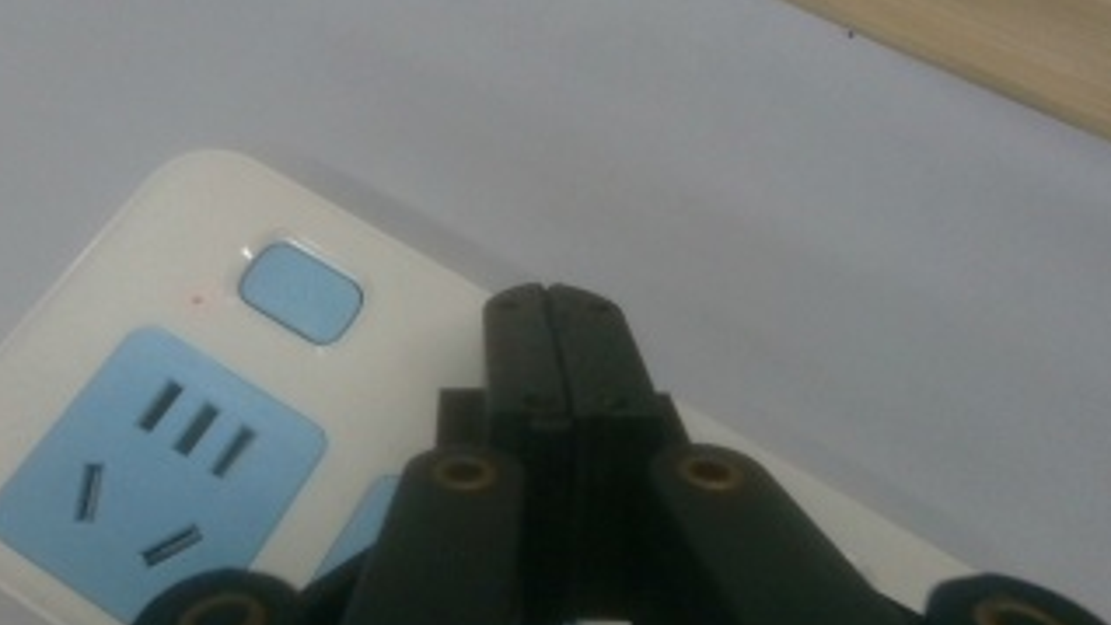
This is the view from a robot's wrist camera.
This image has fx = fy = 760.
Q1. Suppose the photo is turned upside down. Does the blue switch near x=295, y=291 end up nearer the top than the power strip?
A1. no

Q2. If you kept only the pixel columns with index above width / 2, would the power strip still be visible?
A2. no

Q3. If I pad the canvas so the power strip ends up centred, which side needs no padding, right or left?
A3. right

Q4. If this photo were cut into a left photo and a right photo, which one, left or right, would the blue switch mostly fit into?
A4. left

Q5. If y coordinates were measured upward from the bottom edge of the photo, which of the power strip or the blue switch would have the larger y?
A5. the blue switch

